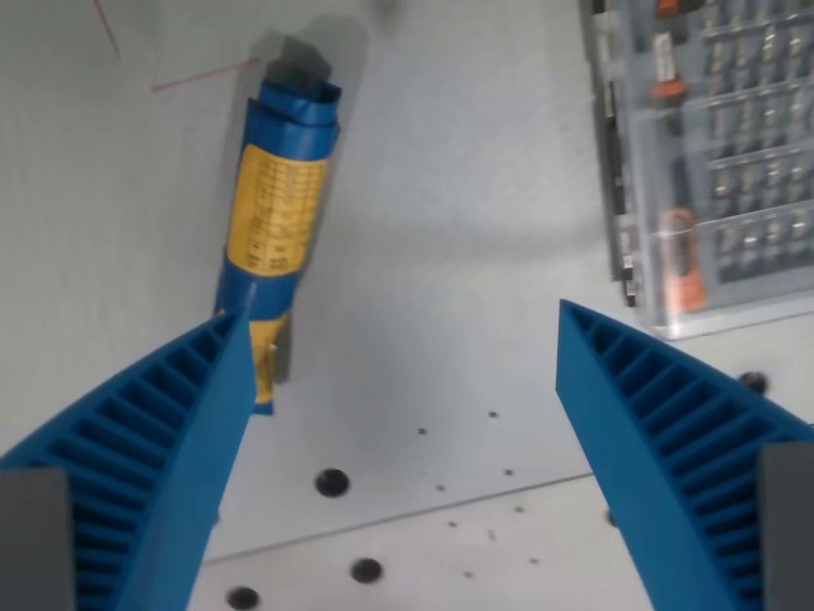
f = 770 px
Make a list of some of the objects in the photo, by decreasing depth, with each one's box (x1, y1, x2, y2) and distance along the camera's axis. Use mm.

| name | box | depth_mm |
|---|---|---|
| orange black screwdriver | [651, 32, 706, 314] | 330 |
| metal screwdriver bit | [742, 221, 759, 249] | 323 |
| metal screwdriver bit | [717, 225, 739, 255] | 323 |
| metal screwdriver bit | [766, 216, 782, 246] | 323 |
| metal screwdriver bit | [740, 163, 758, 195] | 313 |
| metal screwdriver bit | [766, 160, 783, 188] | 313 |
| metal screwdriver bit | [714, 168, 733, 199] | 313 |
| metal screwdriver bit | [761, 97, 781, 148] | 307 |
| metal screwdriver bit | [735, 99, 755, 154] | 304 |
| clear plastic toolbox | [604, 0, 814, 339] | 300 |
| metal screwdriver bit | [707, 39, 726, 75] | 293 |
| metal screwdriver bit | [735, 36, 750, 69] | 293 |
| metal screwdriver bit | [762, 25, 777, 64] | 292 |

